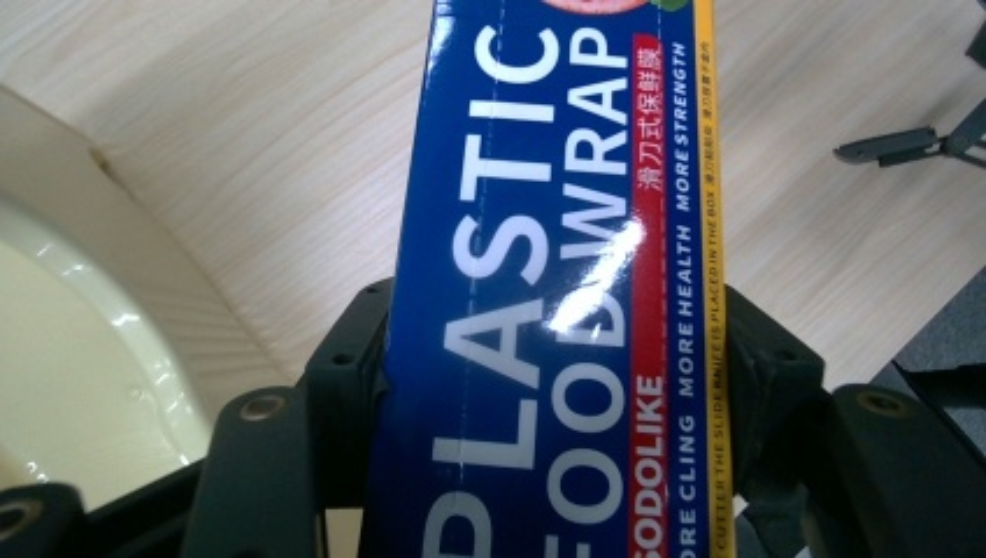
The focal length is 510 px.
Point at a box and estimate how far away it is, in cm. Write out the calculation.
Pixel: (559, 280)
Opposite edges: (396, 278), (722, 278)
Size in the image = 722 - 396 = 326 px
Actual size ≈ 5.4 cm
Distance = focal length * actual size / size in the image = 510 * 5.4 / 326 = 8.4 cm
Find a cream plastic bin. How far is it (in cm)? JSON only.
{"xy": [70, 349], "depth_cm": 28.4}
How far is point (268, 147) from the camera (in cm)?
30.9
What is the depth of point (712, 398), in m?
0.079
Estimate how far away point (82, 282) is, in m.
0.158
